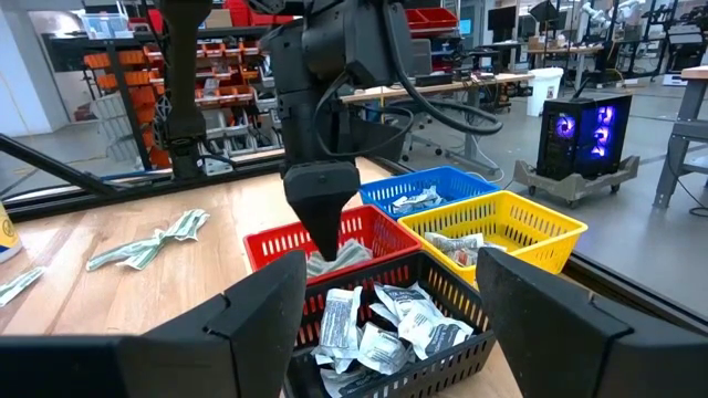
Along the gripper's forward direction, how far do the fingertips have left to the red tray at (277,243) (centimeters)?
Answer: About 25.1 cm
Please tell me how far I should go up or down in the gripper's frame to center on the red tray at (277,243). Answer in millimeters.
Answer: Down: 122 mm
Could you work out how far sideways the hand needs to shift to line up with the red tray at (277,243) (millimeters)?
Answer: Left: 95 mm
